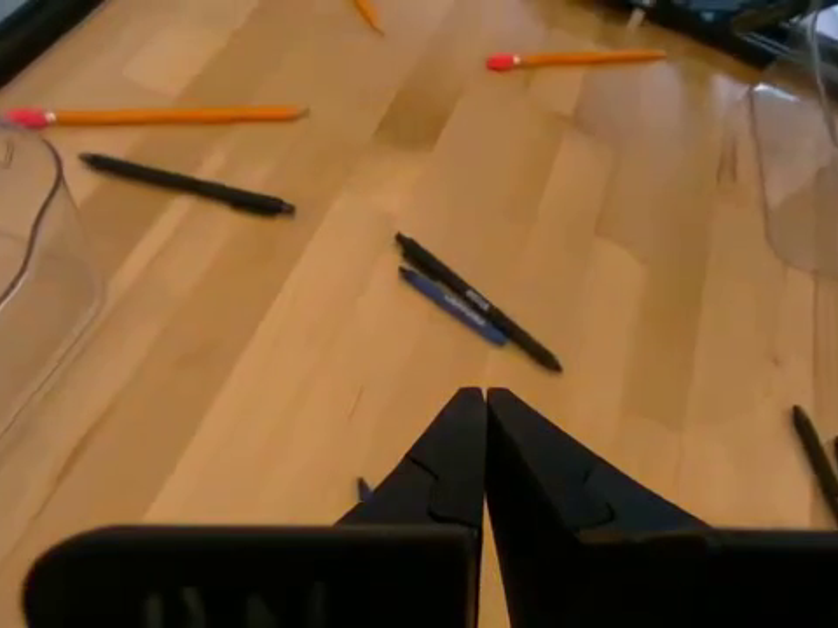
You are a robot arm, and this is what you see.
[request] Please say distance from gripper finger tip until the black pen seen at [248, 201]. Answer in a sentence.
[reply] It measures 31.9 cm.
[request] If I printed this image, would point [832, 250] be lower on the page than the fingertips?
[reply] No.
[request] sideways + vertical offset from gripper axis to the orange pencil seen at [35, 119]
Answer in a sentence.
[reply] Translate 27.9 cm to the left and 5.3 cm up.
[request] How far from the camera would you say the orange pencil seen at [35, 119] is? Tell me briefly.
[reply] Approximately 37.9 cm.
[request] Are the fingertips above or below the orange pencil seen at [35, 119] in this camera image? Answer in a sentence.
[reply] The fingertips appear below the orange pencil seen at [35, 119] in the camera image.
